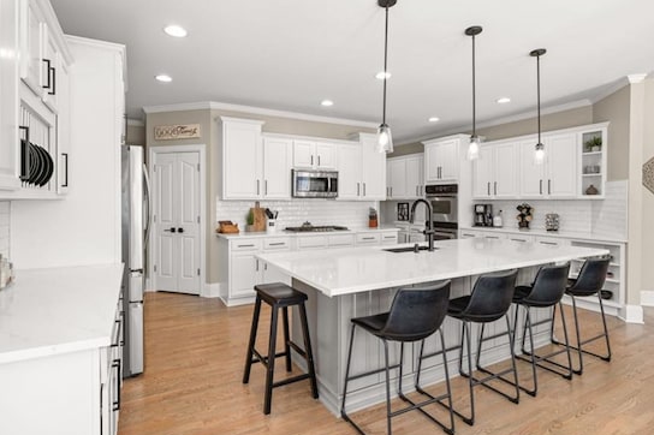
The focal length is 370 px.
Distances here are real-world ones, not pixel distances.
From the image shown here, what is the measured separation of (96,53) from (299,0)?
4.71ft

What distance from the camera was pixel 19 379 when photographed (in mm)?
1271

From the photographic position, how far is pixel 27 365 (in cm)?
128

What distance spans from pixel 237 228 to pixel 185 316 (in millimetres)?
1335

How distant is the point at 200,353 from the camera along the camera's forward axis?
3.37m

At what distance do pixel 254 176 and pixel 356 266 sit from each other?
312 cm

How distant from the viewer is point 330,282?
2.02 m

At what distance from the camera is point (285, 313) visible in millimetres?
2831

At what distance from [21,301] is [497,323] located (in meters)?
3.30

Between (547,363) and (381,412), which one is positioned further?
(547,363)

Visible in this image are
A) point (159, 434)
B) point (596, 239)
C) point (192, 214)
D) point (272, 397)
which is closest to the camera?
point (159, 434)

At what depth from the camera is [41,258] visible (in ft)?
8.04

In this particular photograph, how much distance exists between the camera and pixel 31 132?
1.81 m

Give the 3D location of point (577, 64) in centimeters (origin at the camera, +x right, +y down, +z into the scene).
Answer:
(250, -153, 369)

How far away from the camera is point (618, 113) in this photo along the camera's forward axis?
4.37 meters

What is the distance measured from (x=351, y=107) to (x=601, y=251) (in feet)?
11.5

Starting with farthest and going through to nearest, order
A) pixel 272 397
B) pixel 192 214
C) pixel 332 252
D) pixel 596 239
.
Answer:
pixel 192 214
pixel 596 239
pixel 332 252
pixel 272 397

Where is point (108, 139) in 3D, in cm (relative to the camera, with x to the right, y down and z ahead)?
(-151, -54, 258)

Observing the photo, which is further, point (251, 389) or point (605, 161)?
point (605, 161)

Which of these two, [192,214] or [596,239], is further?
[192,214]

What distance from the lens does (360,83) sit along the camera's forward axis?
4296 millimetres

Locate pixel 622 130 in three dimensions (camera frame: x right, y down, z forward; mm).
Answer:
(3419, -1013, 4309)

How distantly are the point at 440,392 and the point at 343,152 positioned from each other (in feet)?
13.0
